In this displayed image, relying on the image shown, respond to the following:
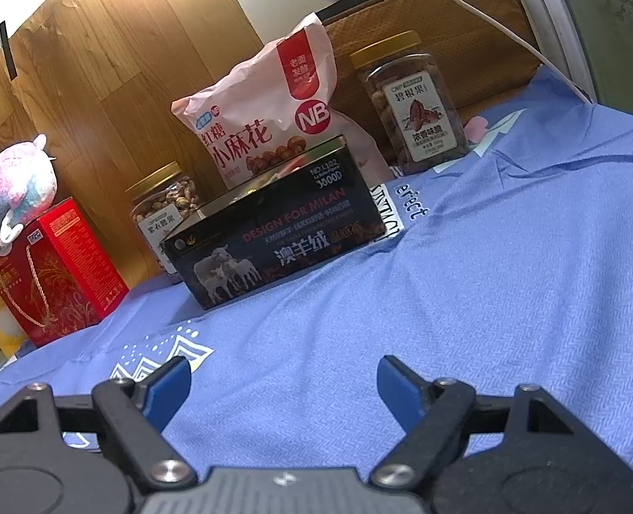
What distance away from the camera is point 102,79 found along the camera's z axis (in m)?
0.483

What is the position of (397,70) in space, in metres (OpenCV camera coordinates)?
(0.097, -0.214, 0.395)

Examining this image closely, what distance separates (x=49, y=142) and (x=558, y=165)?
73.2cm

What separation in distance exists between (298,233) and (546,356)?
0.239 metres

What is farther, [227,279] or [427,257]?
[227,279]

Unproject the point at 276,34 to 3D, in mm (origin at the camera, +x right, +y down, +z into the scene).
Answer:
(-50, -318, 476)

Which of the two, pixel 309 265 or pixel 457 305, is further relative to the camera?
pixel 309 265

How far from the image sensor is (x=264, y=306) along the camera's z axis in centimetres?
31.5

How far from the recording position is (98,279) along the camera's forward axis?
1.773ft

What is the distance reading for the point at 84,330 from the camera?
1.642ft

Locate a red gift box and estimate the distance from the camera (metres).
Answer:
(57, 271), 0.485 metres

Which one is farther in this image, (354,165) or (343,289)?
(354,165)

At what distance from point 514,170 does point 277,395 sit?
0.279 meters

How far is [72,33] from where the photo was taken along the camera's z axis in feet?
1.449

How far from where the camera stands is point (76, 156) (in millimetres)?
541

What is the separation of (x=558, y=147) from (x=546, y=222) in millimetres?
132

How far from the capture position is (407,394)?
108 mm

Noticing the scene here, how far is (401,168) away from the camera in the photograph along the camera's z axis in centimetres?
45.7

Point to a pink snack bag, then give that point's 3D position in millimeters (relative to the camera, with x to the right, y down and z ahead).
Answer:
(271, 113), at (-53, -180, 450)

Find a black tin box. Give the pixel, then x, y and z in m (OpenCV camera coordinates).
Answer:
[277, 235], at (-0.035, -0.020, 0.345)
